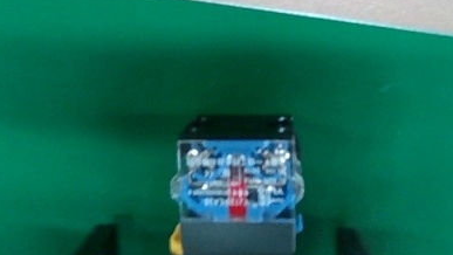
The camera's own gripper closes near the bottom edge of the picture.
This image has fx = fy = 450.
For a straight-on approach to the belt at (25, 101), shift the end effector 0.067 meters left and 0.054 meters up.
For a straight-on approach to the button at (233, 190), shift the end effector 0.003 meters right and 0.036 meters up.
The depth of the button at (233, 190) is 0.119 meters.
